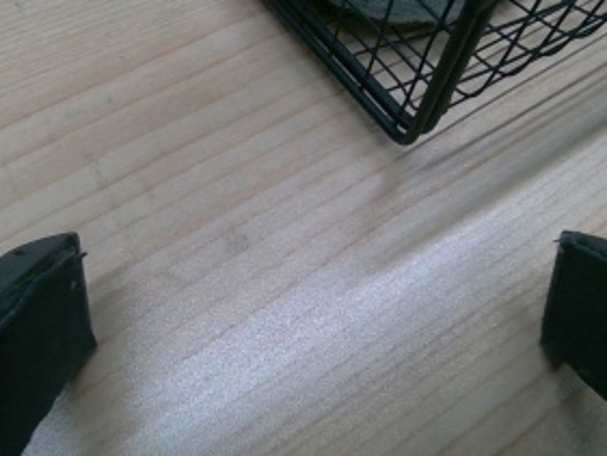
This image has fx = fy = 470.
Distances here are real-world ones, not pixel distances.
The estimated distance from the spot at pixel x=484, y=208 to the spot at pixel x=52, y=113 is 11.3 cm.
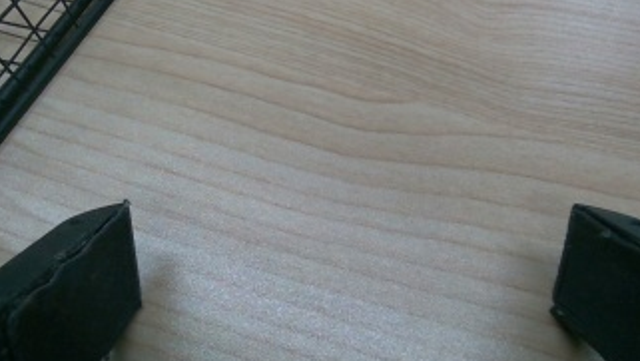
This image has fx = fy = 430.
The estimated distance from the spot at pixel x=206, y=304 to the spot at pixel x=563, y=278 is 7.3 cm.
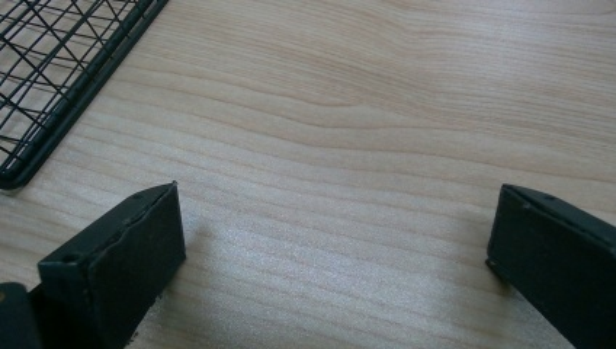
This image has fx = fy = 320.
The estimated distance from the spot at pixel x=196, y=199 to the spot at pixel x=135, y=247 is 3.8 cm.
